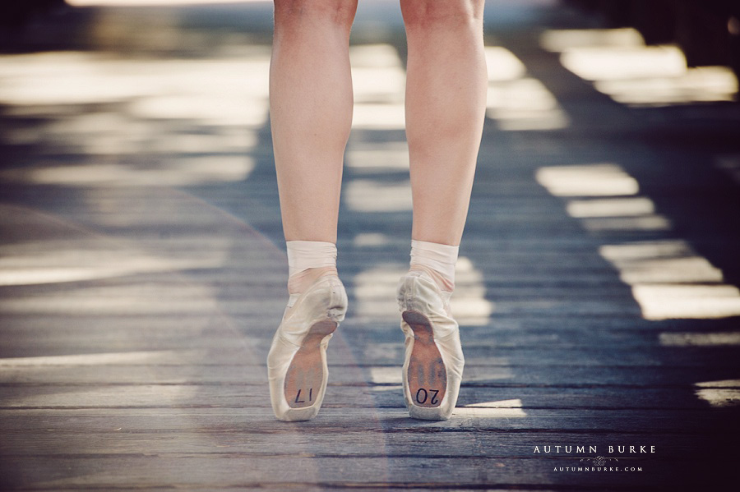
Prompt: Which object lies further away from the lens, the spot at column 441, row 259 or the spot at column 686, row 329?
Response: the spot at column 686, row 329

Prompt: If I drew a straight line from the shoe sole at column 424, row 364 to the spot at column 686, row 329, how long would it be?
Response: around 64 cm

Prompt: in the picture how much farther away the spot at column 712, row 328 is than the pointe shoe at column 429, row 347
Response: around 42 cm

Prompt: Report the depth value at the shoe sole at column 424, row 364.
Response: around 168 cm

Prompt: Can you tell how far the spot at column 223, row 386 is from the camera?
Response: around 181 cm

